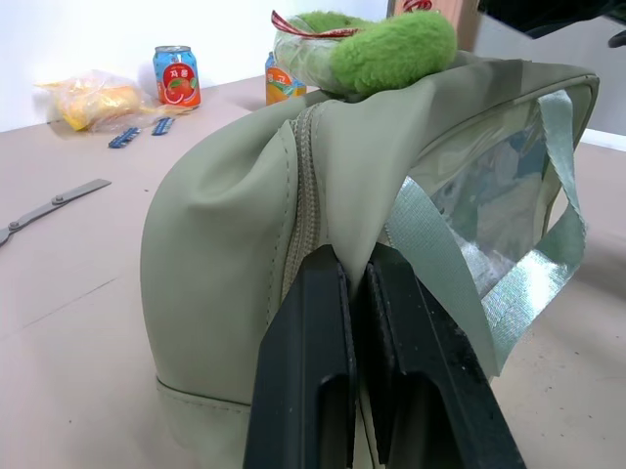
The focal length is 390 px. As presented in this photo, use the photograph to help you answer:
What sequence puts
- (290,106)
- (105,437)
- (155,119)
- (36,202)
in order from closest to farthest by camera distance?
(290,106), (105,437), (36,202), (155,119)

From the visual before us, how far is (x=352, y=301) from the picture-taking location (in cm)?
8.5

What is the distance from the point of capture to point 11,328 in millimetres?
222

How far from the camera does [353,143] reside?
0.10 metres

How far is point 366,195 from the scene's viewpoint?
0.09 m

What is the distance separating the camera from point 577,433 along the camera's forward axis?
0.19 metres

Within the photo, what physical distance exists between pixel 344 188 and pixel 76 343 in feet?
0.66

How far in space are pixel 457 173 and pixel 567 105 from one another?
0.283 ft

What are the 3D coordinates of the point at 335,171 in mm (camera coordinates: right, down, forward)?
(5, -16, 97)

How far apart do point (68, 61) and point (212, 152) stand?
1.816 ft

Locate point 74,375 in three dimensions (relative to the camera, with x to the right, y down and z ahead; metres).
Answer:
(-0.126, 0.074, 0.198)

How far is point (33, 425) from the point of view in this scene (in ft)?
0.57

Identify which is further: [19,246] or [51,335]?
[19,246]

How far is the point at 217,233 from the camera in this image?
4.08 inches

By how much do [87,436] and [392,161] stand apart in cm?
18.3

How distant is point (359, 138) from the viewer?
0.10 meters

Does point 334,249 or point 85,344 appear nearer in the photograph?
point 334,249
